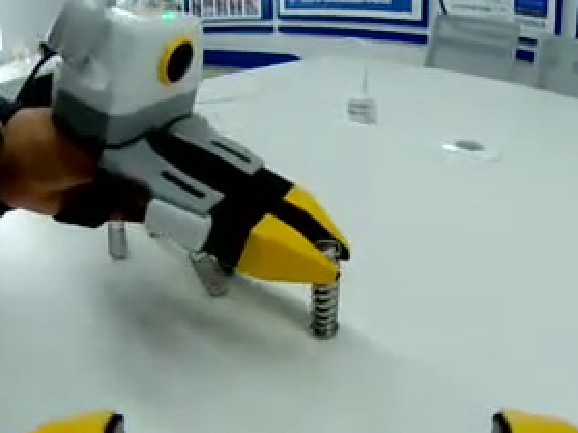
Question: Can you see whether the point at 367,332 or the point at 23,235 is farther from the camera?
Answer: The point at 23,235.

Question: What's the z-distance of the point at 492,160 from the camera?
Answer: 48.3 centimetres.

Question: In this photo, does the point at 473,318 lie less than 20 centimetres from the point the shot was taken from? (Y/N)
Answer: N.

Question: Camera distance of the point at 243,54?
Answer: 331.5 centimetres.

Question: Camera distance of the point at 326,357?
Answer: 23.1 centimetres.

